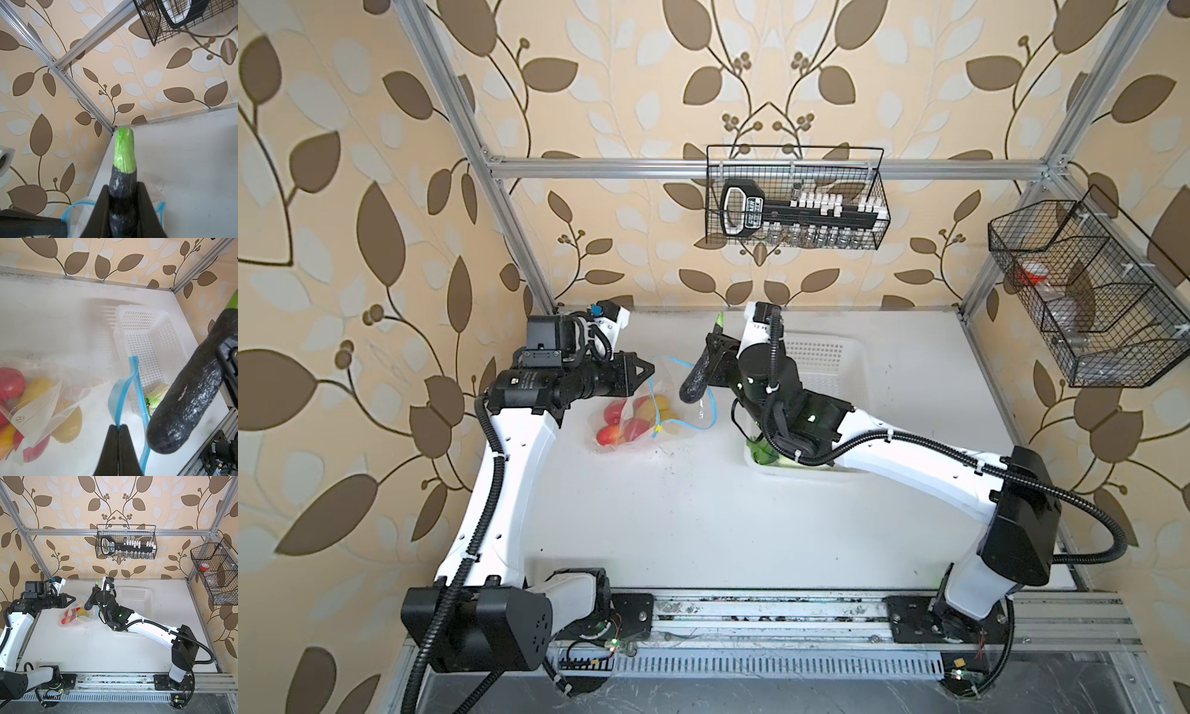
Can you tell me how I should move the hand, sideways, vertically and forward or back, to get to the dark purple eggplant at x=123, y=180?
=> 0.0 inches to the right, 0.7 inches up and 0.2 inches back
